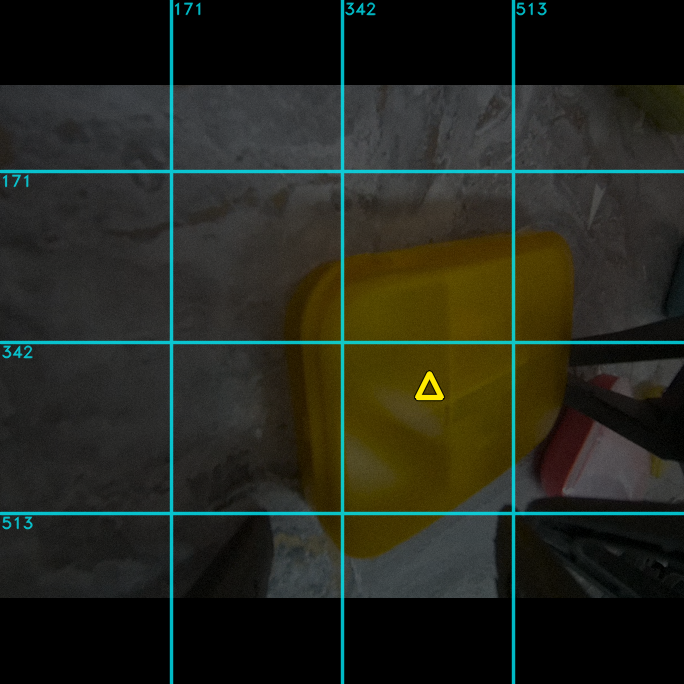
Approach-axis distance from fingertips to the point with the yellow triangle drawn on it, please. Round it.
1 cm
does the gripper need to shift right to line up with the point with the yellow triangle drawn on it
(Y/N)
Y
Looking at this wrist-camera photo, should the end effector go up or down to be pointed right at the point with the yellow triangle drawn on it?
up
